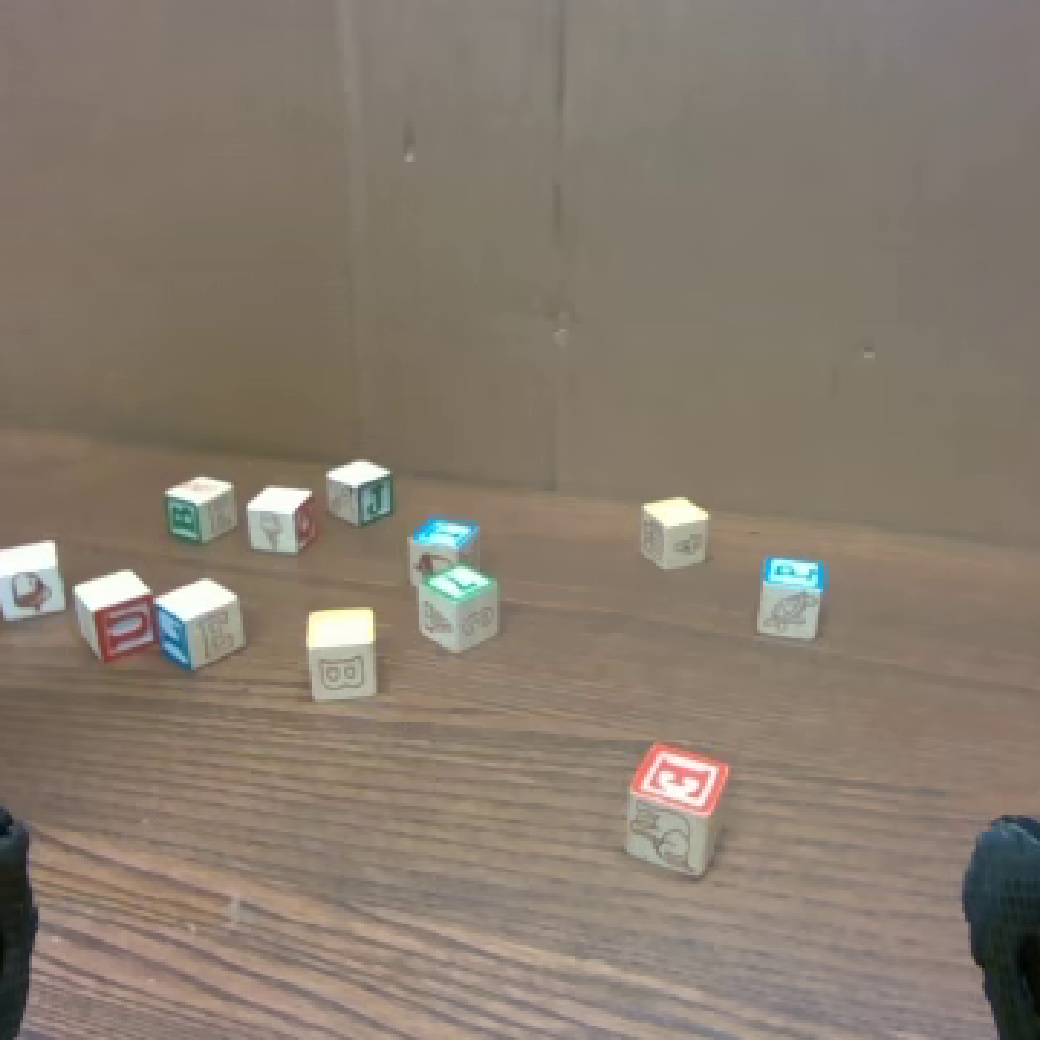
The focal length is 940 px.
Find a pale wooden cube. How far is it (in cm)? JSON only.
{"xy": [680, 781], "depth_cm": 33.5}
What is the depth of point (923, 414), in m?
0.568
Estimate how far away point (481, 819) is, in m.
0.362
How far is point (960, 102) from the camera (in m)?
0.497
